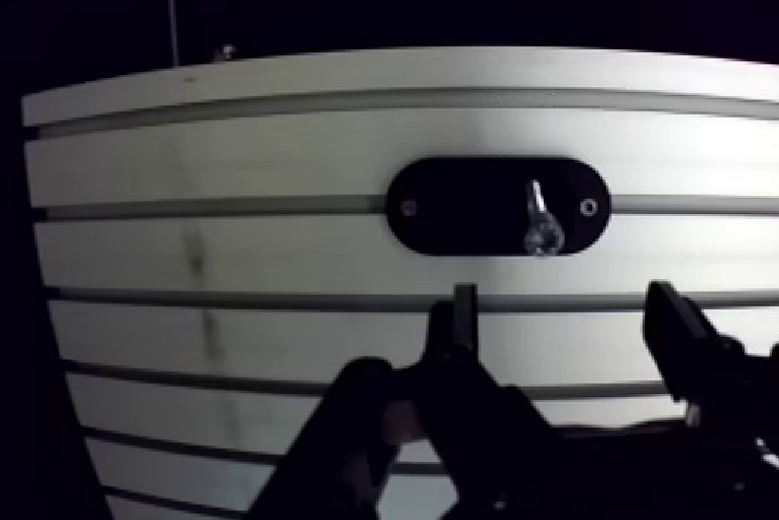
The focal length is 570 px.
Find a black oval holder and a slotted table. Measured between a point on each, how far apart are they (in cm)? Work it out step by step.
Black oval holder: at (497, 206), depth: about 25.3 cm
Slotted table: at (285, 260), depth: about 27.6 cm
Gap across the image: about 10.8 cm
Depth gap = 27.6 - 25.3 = 2.3 cm
Straight-line distance = sqrt(gap across the image^2 + depth gap^2) = sqrt(10.8^2 + 2.3^2) = 11.0 cm
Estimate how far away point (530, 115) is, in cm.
25.7
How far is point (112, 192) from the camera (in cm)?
27.0
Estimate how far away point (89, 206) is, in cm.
27.7
